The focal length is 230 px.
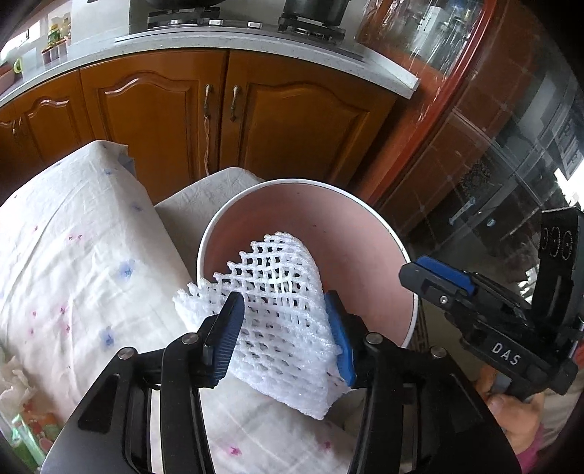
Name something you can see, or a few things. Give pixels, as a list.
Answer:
- tablecloth (72,255)

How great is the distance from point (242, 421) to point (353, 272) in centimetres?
22.4

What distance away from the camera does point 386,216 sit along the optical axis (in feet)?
2.134

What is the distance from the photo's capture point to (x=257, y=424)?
0.123m

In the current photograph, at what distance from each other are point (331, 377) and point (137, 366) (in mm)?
92

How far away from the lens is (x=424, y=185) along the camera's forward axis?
0.483m

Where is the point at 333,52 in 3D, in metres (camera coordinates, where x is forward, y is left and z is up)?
(0.403, -0.129, 0.463)

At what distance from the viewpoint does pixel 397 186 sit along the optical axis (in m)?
0.590

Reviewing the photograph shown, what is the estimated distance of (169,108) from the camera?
0.483m

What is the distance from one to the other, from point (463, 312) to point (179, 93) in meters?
0.665

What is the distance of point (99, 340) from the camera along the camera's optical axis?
124mm

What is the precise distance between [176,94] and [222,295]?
57.1cm

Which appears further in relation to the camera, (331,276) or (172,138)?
(172,138)

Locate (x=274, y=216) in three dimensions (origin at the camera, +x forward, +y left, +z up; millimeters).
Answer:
(258, 8, 27)

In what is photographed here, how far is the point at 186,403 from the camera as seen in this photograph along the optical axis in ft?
0.149

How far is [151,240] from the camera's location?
18.6cm

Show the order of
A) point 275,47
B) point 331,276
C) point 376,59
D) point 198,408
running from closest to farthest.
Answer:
point 198,408, point 331,276, point 275,47, point 376,59

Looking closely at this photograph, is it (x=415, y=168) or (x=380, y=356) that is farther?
(x=415, y=168)
